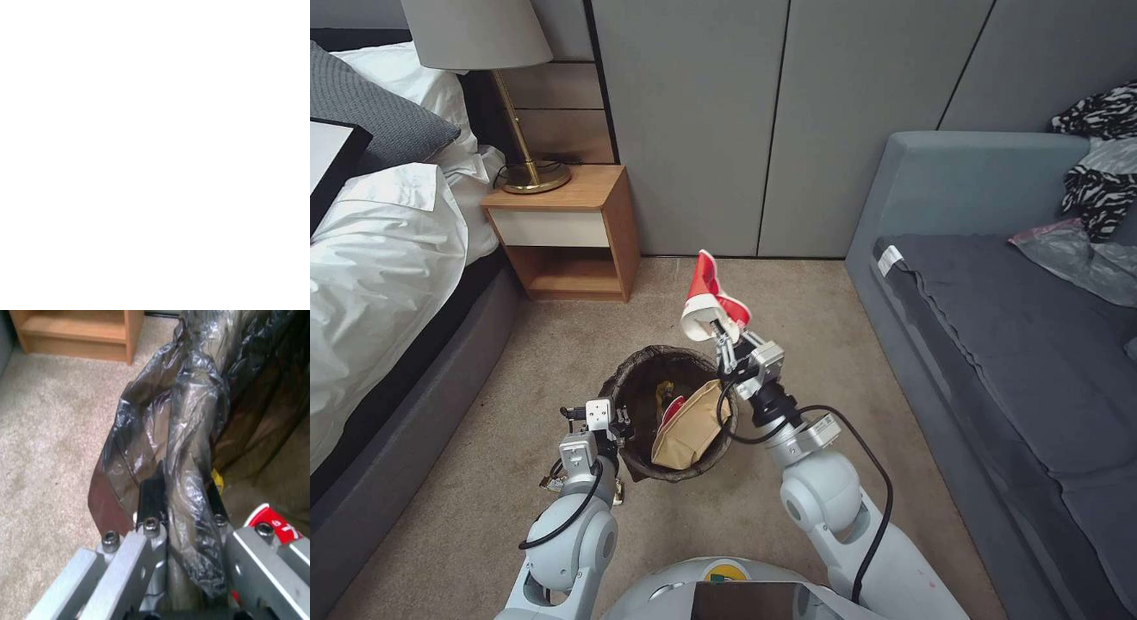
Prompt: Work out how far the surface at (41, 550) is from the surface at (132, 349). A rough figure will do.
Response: ~0.54 meters.

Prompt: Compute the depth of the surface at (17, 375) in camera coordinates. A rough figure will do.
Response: ~0.67 meters.

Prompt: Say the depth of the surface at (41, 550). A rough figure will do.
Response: ~0.40 meters.

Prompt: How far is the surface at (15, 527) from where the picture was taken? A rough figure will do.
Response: ~0.42 meters.

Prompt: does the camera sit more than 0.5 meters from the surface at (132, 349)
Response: Yes.

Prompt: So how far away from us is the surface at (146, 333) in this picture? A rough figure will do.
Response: ~0.85 meters.

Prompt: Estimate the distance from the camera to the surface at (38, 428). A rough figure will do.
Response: ~0.56 meters.

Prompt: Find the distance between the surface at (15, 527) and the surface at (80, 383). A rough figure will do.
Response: ~0.38 meters.

